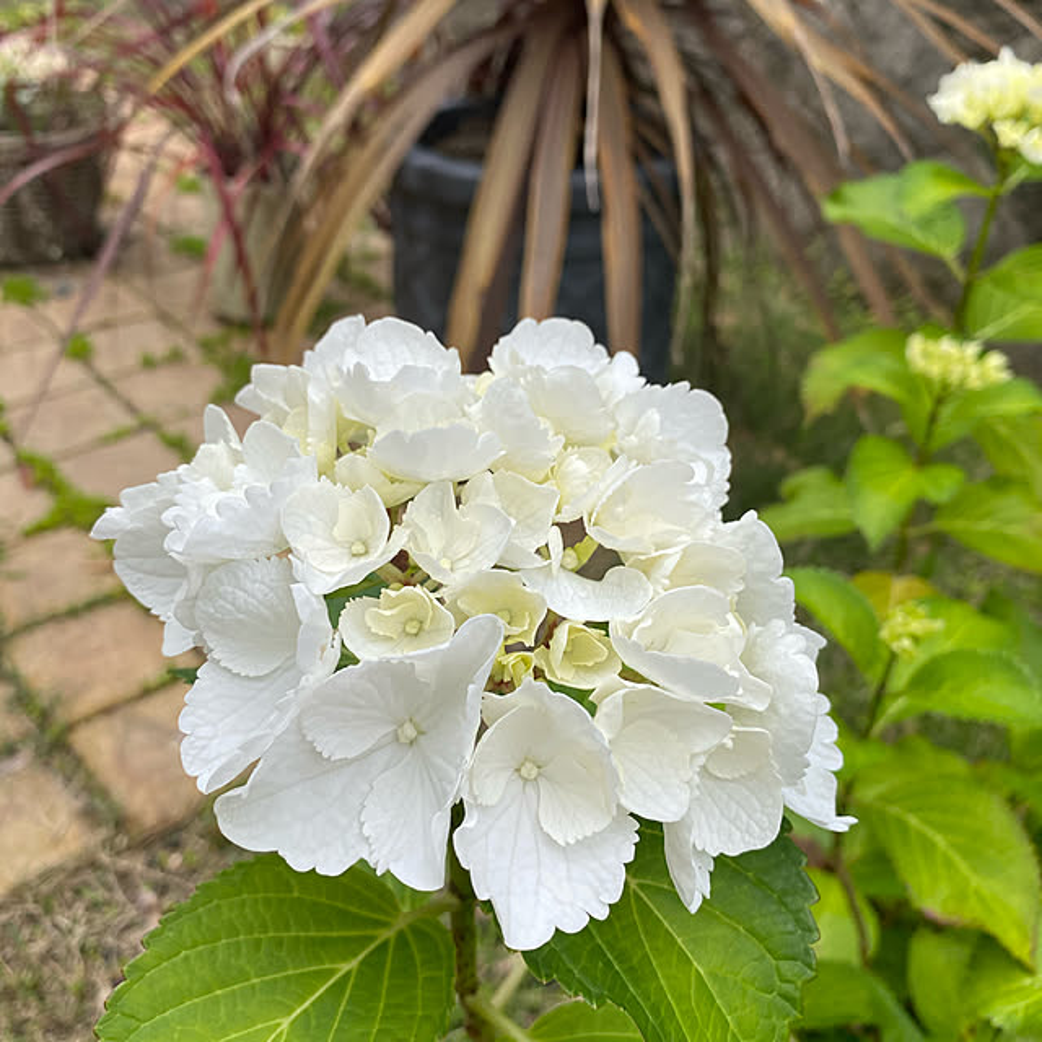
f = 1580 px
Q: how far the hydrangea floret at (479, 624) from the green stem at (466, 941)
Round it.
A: ~13cm
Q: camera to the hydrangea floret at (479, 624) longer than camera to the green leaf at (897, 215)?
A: No
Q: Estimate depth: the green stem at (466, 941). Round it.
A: ~41cm
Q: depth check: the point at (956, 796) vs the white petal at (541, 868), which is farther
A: The point at (956, 796)
